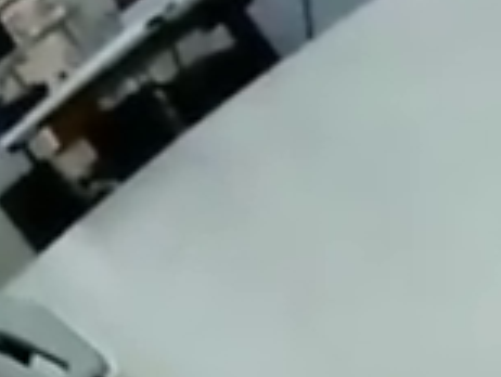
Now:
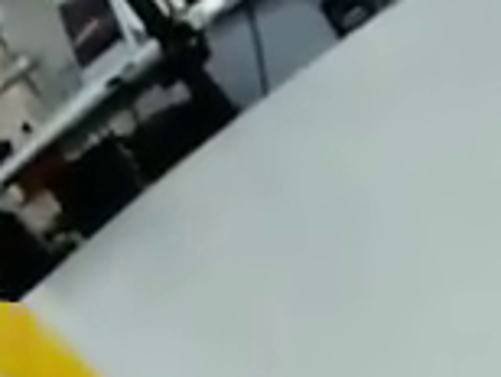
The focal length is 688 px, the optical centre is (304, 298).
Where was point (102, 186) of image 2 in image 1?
[138, 133]
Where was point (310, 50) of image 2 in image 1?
[351, 1]
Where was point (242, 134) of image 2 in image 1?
[279, 86]
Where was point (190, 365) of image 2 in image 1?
[224, 315]
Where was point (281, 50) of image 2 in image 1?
out of view
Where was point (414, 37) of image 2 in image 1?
out of view
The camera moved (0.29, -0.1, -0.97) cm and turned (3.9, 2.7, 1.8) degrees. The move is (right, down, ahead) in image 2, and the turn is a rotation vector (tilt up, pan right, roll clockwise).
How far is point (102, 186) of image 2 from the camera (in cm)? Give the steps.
Match in image 1: (138, 133)
Lens distortion: too large to triangulate
Depth: about 359.8 cm
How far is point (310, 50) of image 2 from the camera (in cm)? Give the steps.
Match in image 1: (351, 1)
Lens distortion: too large to triangulate
Depth: about 216.2 cm
